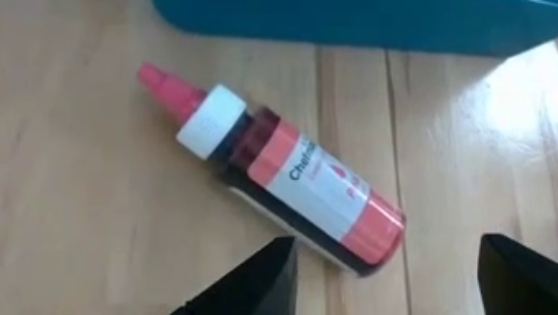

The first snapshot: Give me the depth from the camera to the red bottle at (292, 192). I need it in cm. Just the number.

20.1

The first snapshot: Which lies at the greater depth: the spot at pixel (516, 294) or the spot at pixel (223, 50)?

spot at pixel (223, 50)

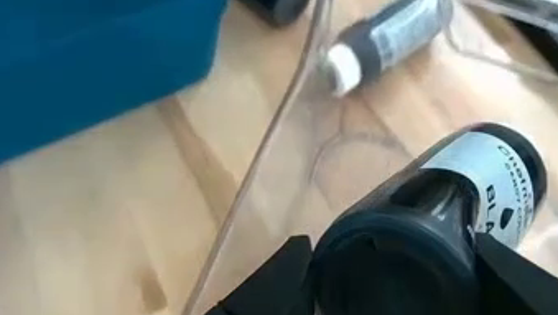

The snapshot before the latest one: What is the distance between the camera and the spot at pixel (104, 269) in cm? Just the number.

19.5

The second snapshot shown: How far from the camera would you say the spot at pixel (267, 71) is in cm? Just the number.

32.1

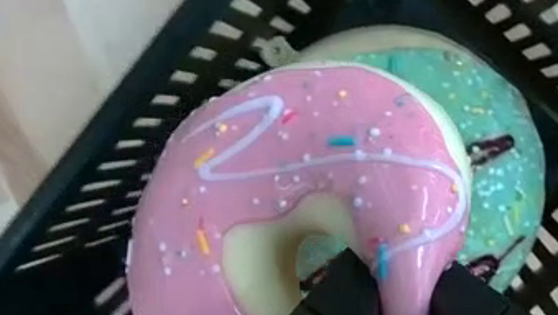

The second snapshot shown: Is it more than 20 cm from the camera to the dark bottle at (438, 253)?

No.

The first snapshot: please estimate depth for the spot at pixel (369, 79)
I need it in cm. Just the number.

27.7

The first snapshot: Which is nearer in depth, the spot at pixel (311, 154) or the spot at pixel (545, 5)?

spot at pixel (311, 154)

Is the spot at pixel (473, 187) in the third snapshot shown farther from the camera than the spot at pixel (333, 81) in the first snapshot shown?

No.

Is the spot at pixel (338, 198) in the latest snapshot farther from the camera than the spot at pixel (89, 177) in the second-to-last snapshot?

No.

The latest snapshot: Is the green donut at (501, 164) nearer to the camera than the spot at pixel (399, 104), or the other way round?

spot at pixel (399, 104)

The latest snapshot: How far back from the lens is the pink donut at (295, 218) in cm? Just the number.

9.5

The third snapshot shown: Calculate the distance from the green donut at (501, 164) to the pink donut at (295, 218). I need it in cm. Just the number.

5.2

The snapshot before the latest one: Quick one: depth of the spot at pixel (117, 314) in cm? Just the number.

23.9

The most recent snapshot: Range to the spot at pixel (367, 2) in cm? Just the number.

14.5

